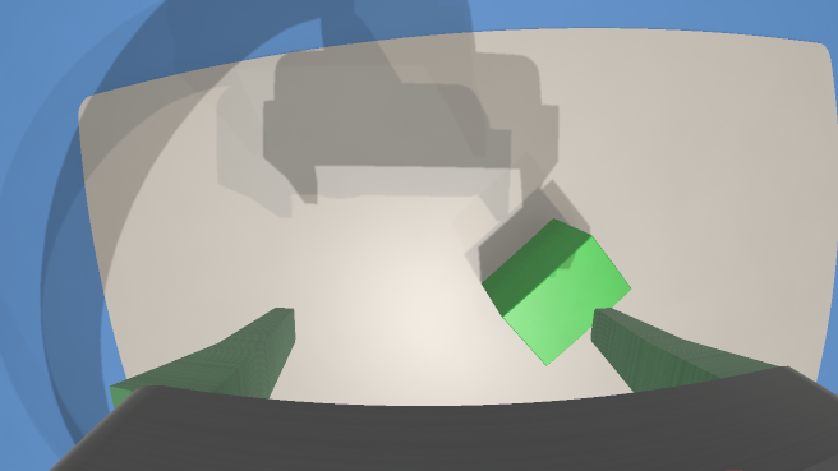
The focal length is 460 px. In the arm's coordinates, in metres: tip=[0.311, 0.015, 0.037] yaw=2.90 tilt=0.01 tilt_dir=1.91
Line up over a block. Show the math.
Block: pixel (555, 287)
Going straight down, the gripper lands at: (430, 263)
Error right in the picture ≈ 0.048 m
Error up in the picture ≈ 0.002 m
Picture right, in the arm's axes = (cos(yaw), sin(yaw)) = (cos(2.90), sin(2.90)) = (-0.971, 0.239)
Picture up, in the arm's axes = (-sin(yaw), cos(yaw)) = (-0.239, -0.971)
Move = error right · picture right + error up · picture up = 0.048 · (-0.971, 0.239) + 0.002 · (-0.239, -0.971) = (-0.047, 0.010) m
Goal = tip + move = (0.311, 0.015) + (-0.047, 0.010) = (0.264, 0.025) m
Distance to move = √((-0.047)² + 0.010²) = 0.048 m
Already lined up (within 0.02 m)? 0.048 ≥ 0.02, so no
